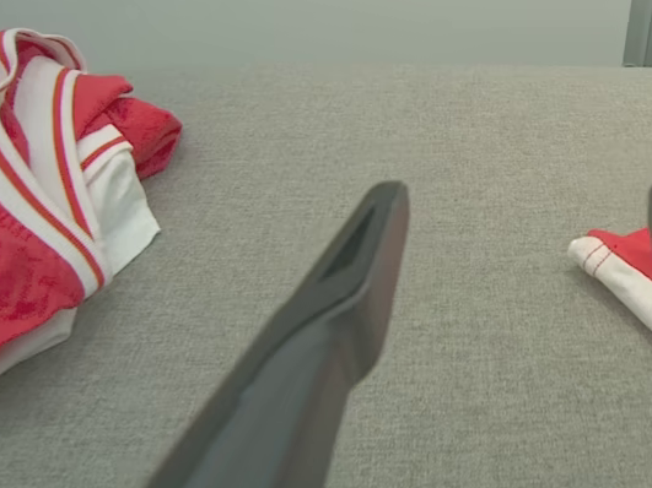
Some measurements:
* **nearer of the spot at pixel (238, 20) and the spot at pixel (74, 287):** the spot at pixel (74, 287)
* **camera depth of the spot at pixel (531, 261):** 25.5 centimeters
* **the spot at pixel (154, 244) distance from viewpoint:** 30.4 centimeters
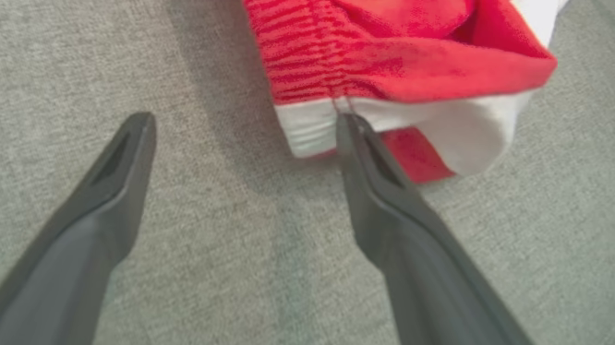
* **nearer of the spot at pixel (211, 337) and the spot at pixel (435, 291):** the spot at pixel (435, 291)
* **camera depth of the spot at pixel (85, 157):** 10.4 centimeters
* **the spot at pixel (331, 194) distance from viewpoint:** 13.7 centimeters
